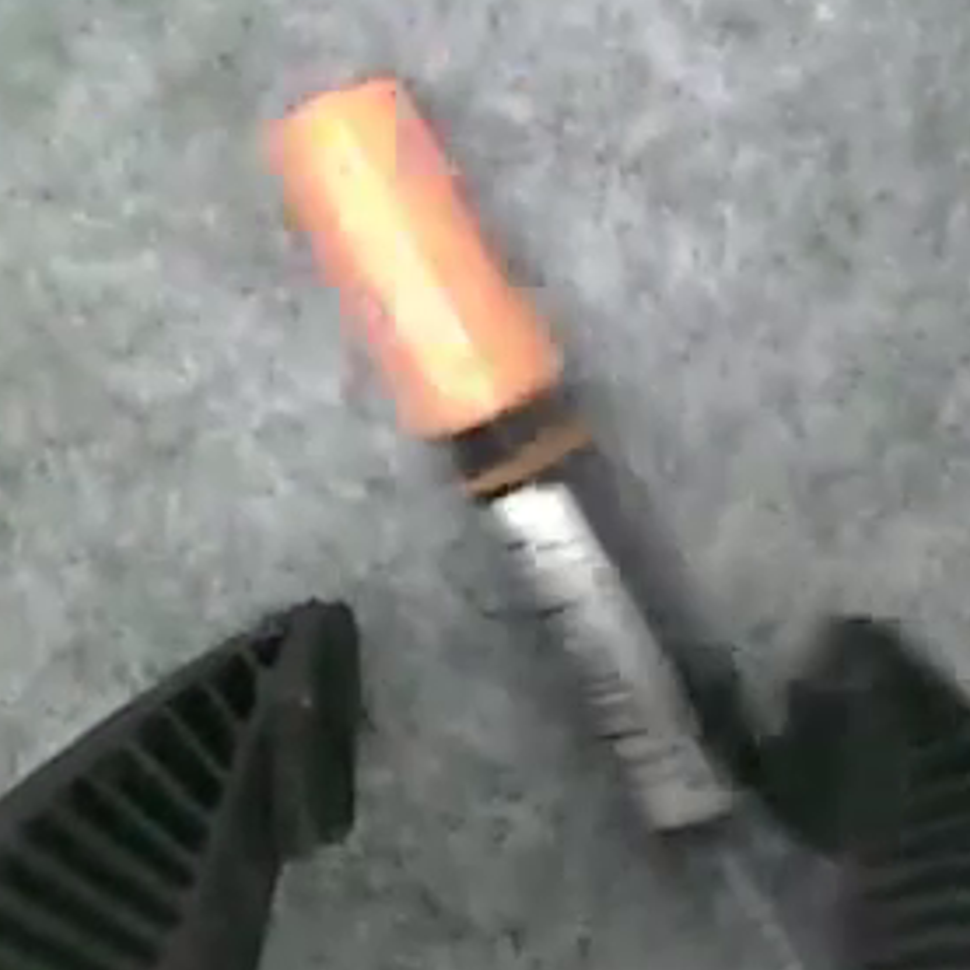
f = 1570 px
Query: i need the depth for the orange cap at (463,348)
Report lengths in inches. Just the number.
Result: 4.1
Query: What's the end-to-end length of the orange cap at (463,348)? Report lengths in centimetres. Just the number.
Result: 2.4
